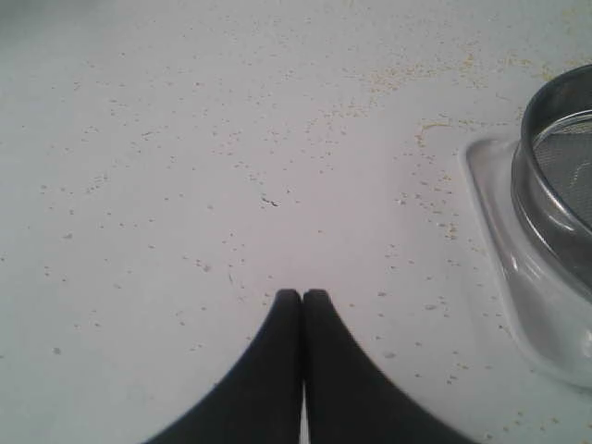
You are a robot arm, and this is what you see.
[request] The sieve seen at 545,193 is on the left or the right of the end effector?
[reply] My answer: right.
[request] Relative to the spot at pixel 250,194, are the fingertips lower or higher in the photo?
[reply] The fingertips are lower in the photo.
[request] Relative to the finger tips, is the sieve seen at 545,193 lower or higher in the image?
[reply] The sieve seen at 545,193 is higher in the image.
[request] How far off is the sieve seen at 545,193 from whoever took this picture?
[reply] That's 24.7 centimeters.
